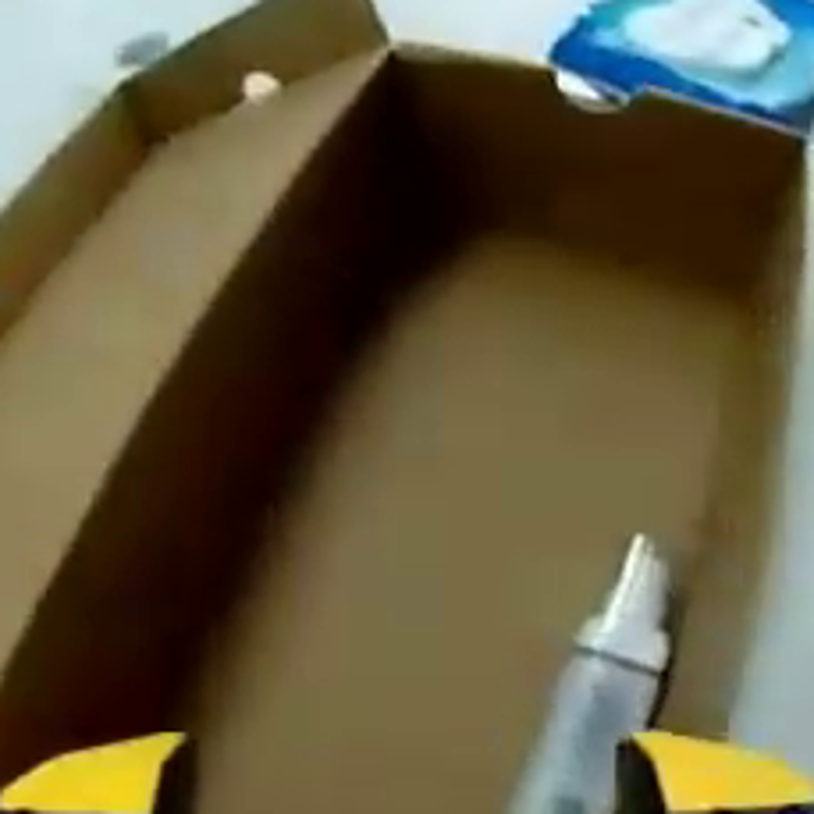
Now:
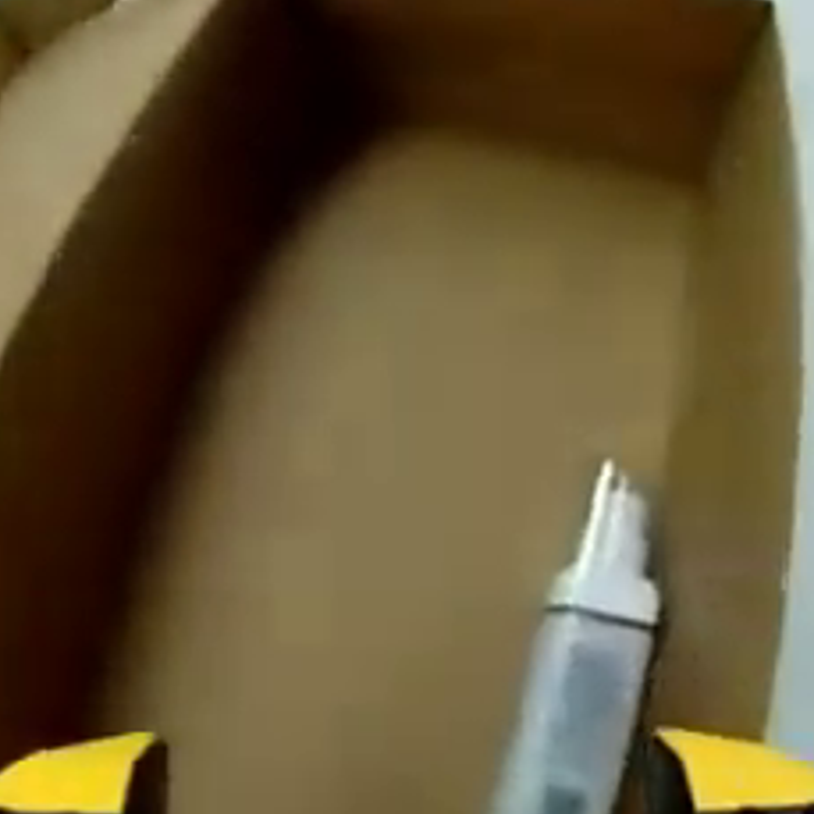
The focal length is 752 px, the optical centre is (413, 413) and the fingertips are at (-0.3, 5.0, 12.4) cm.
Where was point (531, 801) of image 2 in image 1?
[545, 809]
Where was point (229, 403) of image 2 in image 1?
[321, 468]
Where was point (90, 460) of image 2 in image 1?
[203, 501]
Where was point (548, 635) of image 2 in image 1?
[572, 673]
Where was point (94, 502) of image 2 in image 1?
[201, 537]
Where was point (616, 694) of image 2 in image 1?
[624, 726]
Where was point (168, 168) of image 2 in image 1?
[286, 262]
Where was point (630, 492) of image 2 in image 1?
[656, 558]
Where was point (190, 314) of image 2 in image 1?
[295, 385]
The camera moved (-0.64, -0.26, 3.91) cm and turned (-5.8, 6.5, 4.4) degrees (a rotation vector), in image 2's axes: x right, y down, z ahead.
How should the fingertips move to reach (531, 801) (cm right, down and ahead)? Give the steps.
In image 1: (545, 809)
Lens distortion: too large to triangulate
Depth: about 15.4 cm
Right of the camera: about 2.7 cm
Down from the camera: about 8.9 cm
From the fingertips = (right, down, depth) - fingertips = (2.7, 8.9, 15.4) - (-0.3, 5.0, 12.4) = (3.0, 3.9, 3.0) cm
Would closing now pinch that exact spot? no
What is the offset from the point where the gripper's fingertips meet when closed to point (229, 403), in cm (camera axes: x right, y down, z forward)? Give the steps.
In image 1: (321, 468)
Lens distortion: small
Without the rotation = (321, 468) rotated by (5.8, -6.5, -4.4) degrees = (235, 402)
Shift in x = 235 - 229 = 6 px, too small to triangulate
Depth: about 22.2 cm
Right of the camera: about -5.6 cm
Down from the camera: about -0.3 cm
From the fingertips = (right, down, depth) - fingertips = (-5.6, -0.3, 22.2) - (-0.3, 5.0, 12.4) = (-5.3, -5.3, 9.8) cm
Would closing now pinch that exact spot? no
